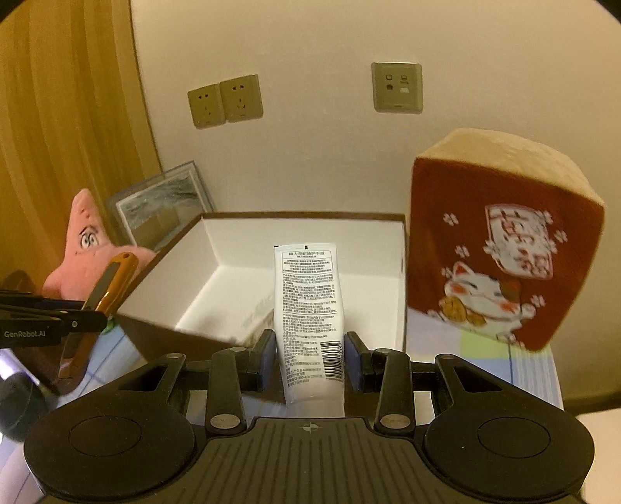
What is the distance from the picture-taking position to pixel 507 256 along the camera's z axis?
0.268 m

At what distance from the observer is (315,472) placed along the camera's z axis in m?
0.043

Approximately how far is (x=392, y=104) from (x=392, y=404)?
49.1 cm

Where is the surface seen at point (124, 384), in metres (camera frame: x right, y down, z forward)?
(-0.053, 0.033, 0.065)

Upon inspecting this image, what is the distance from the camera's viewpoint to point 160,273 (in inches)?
15.40

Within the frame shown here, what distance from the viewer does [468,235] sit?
29.0 centimetres

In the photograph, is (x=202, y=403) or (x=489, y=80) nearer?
(x=202, y=403)

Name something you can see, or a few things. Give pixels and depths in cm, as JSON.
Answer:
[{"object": "white tube", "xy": [309, 306], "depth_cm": 15.4}, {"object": "red lucky-cat cushion", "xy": [501, 256], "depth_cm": 27.4}, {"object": "knife", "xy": [105, 287], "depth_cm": 21.5}]

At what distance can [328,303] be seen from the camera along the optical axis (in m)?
0.156

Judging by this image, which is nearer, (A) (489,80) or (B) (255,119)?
(A) (489,80)

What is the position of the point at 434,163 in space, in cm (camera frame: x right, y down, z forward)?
(13.0, -11.0, 27.1)

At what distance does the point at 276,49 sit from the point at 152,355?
539mm

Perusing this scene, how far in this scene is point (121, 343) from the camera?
405 mm

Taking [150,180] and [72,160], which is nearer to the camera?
[72,160]

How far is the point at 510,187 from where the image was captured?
23.0 centimetres

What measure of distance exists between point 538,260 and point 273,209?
0.520m

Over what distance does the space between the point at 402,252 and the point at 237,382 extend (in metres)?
0.384

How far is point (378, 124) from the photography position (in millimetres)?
457
